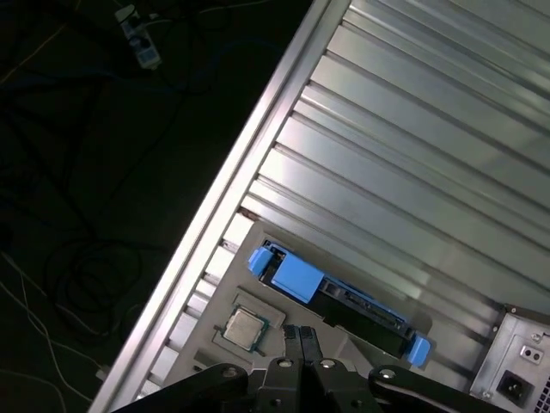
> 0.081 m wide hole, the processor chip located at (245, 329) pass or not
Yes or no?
yes
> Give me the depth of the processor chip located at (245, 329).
Its depth is about 33.8 cm.
